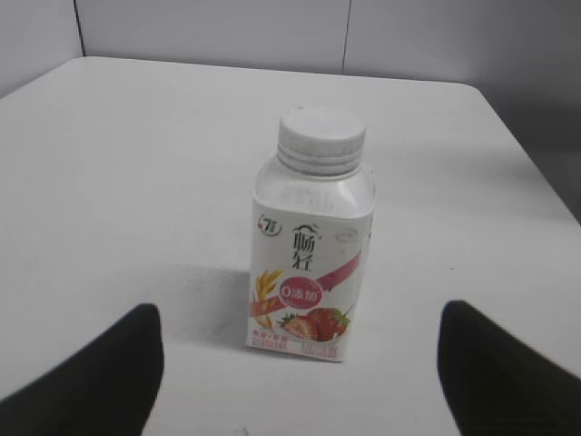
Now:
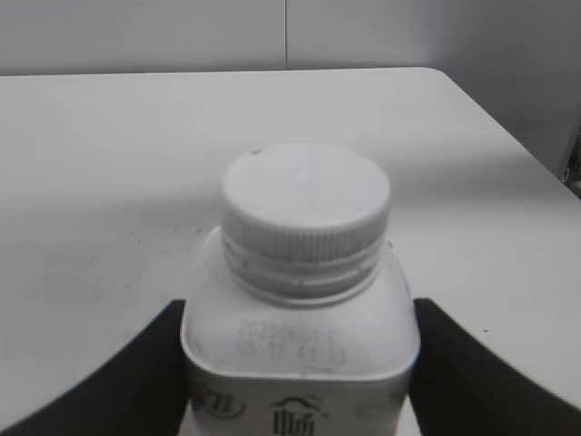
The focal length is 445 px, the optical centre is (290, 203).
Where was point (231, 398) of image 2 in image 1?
[275, 222]
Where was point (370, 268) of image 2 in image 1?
[351, 168]
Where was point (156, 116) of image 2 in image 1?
[233, 102]
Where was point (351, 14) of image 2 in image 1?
[403, 34]
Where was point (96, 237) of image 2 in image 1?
[187, 178]
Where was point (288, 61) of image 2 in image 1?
[344, 68]
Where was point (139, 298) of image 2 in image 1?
[214, 217]
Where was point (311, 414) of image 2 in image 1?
[313, 236]
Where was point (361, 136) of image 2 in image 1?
[394, 133]
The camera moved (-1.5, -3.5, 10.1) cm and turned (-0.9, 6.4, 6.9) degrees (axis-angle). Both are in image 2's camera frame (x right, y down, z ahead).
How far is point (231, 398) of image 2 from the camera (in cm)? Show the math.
Same point in image 1: (275, 222)
Lens distortion: small
Without the rotation = (275, 222) rotated by (0.9, -6.4, -6.9) degrees = (227, 220)
Shift in y = 220 - 398 = -178 px
Pixels from centre = 220 - 203 = 17 px
Depth = (focal length * move down - pixels from centre * move ahead) / shift = (445 * (-3.5) - 17 * 10.1) / (-178) = (-1557.5 - 171.7) / (-178) = -1729.2 / (-178) = 9.7 cm
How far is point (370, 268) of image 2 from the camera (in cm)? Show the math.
Same point in image 1: (351, 168)
Lens distortion: small
Without the rotation = (351, 168) rotated by (0.9, -6.4, -6.9) degrees = (296, 157)
Shift in y = 157 - 268 = -111 px
Pixels from centre = 157 - 203 = -46 px
Depth = (focal length * move down - pixels from centre * move ahead) / shift = (445 * (-3.5) - (-46) * 10.1) / (-111) = (-1557.5 - (-464.6)) / (-111) = -1092.9 / (-111) = 9.8 cm
